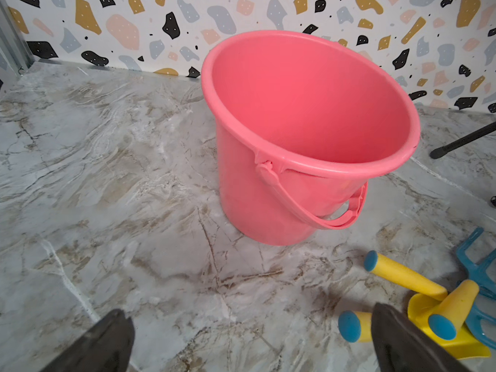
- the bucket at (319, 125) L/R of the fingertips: right
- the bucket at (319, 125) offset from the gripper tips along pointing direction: 28.5 centimetres
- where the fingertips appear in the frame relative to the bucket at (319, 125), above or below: below
